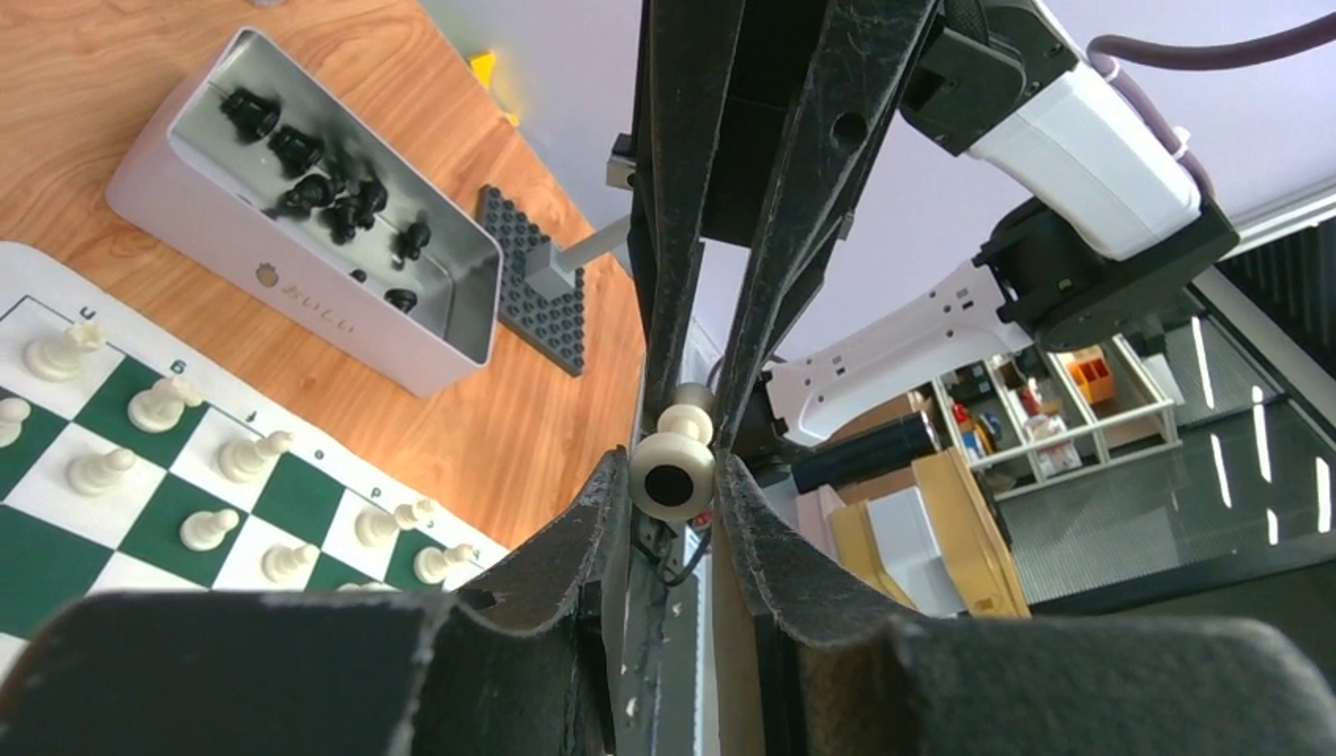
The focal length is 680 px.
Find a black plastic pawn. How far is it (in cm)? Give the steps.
Pixel: (252, 111)
Edges: (238, 87), (267, 132)
Apparent size = sqrt((267 - 238)^2 + (132 - 87)^2) = 54 px
True size ≈ 2.8 cm
Distance = focal length * true size / apparent size = 680 * 2.8 / 54 = 35.3 cm
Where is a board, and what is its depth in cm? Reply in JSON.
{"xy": [85, 544], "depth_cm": 24.5}
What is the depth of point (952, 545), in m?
0.799
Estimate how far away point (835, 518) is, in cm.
92.1
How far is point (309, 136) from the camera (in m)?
0.401
